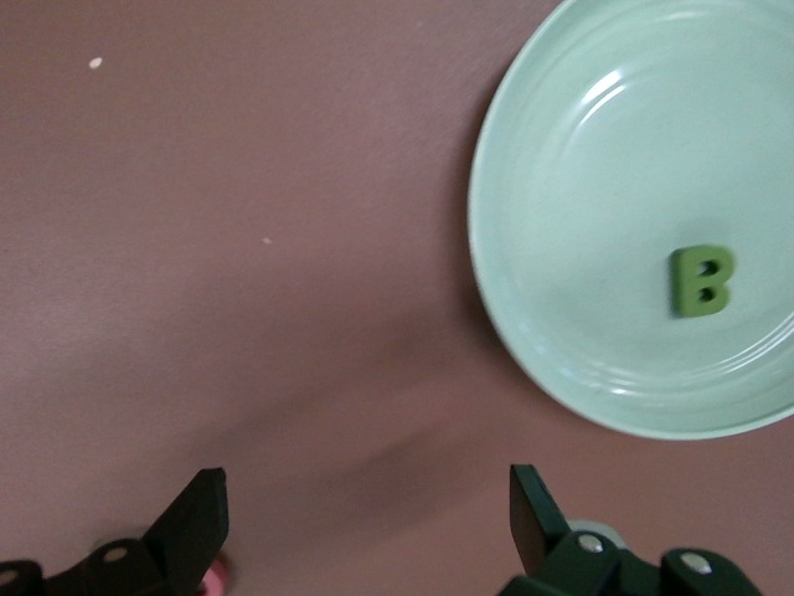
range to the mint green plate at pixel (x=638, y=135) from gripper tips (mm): 178
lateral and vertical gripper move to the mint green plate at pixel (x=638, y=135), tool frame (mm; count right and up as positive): (114, 125)
